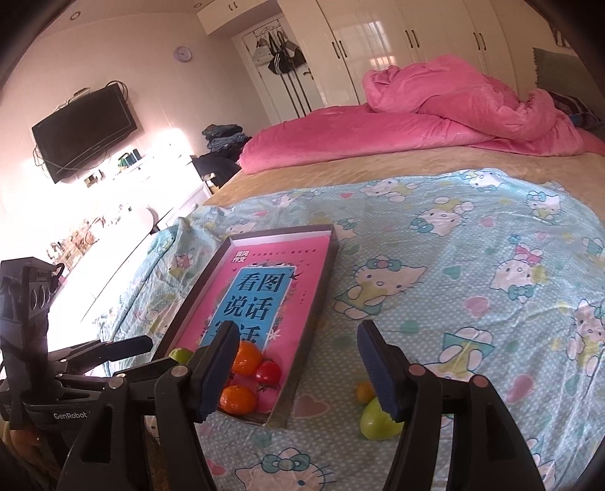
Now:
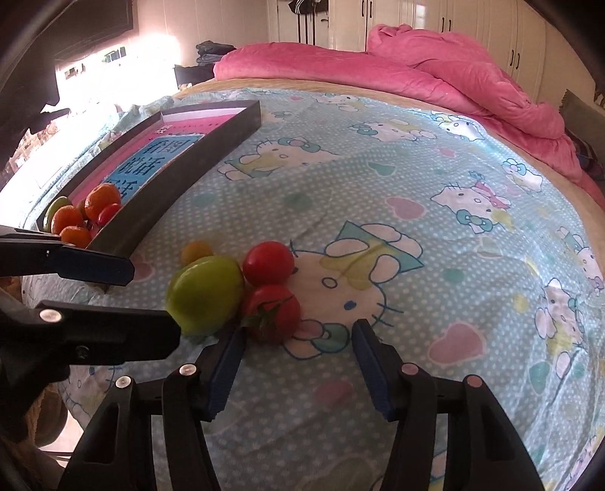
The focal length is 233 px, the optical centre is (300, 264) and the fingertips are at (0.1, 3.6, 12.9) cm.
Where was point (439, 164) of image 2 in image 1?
[486, 242]
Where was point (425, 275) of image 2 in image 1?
[497, 353]
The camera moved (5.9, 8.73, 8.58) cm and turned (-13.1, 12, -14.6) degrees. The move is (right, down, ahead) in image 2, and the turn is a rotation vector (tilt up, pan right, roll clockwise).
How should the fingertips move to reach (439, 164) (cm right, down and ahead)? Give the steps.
Match in image 1: (486, 242)
Lens distortion: too large to triangulate
Depth by eye ≈ 22.4 cm
Right of the camera ≈ 16.8 cm
Down from the camera ≈ -12.0 cm
From the fingertips = (right, down, depth) - fingertips = (16.8, -12.0, 22.4) - (0.1, 3.6, 12.9) = (16.7, -15.6, 9.5) cm
Between the fingers? no
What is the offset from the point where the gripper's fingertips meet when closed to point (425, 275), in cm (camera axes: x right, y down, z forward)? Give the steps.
Match in image 1: (497, 353)
Lens distortion: too large to triangulate
Depth by eye ≈ 13.7 cm
Right of the camera ≈ 8.3 cm
Down from the camera ≈ 0.7 cm
From the fingertips = (right, down, depth) - fingertips = (8.3, 0.7, 13.7) - (0.1, 3.6, 12.9) = (8.2, -2.9, 0.8) cm
Between the fingers? no
